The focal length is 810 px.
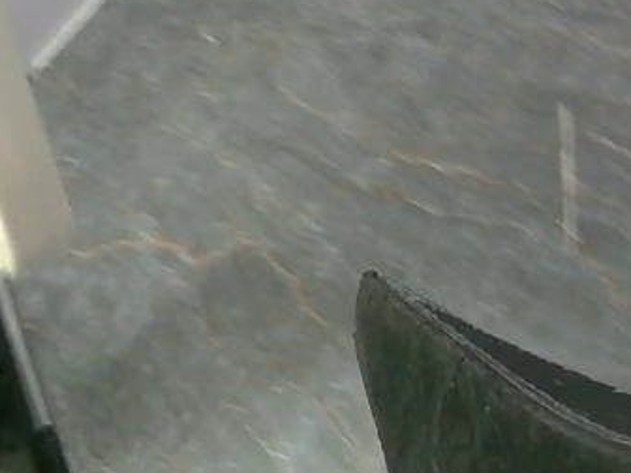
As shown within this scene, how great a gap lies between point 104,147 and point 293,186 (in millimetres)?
170

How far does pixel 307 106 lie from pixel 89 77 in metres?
0.207

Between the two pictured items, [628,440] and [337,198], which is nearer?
[628,440]

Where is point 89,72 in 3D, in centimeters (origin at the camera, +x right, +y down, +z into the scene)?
(-17.1, -12.6, 59.6)

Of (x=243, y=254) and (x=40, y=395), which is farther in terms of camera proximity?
(x=40, y=395)

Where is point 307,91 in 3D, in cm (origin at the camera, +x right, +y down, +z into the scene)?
(-0.6, -8.5, 47.9)

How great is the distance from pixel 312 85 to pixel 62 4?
334mm

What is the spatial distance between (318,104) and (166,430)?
0.203 m

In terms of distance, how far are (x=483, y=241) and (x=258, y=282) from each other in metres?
0.122

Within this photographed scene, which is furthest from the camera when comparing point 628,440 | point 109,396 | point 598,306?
point 109,396

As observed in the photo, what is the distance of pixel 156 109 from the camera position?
541 millimetres

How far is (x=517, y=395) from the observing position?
0.097 m

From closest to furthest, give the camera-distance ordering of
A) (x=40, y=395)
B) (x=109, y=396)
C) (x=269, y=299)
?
(x=269, y=299)
(x=109, y=396)
(x=40, y=395)

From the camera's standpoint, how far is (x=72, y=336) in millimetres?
512

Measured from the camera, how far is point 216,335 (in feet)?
1.489

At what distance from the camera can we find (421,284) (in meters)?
0.405

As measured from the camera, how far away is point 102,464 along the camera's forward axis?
0.463 m

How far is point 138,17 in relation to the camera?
58.7 centimetres

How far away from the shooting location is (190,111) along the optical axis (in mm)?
524

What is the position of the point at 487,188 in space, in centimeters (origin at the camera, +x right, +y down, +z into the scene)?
(7.7, -2.3, 40.5)

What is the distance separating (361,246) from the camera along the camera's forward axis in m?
0.427

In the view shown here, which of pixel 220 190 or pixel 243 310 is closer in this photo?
pixel 243 310

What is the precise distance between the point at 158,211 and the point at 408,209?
0.168 m
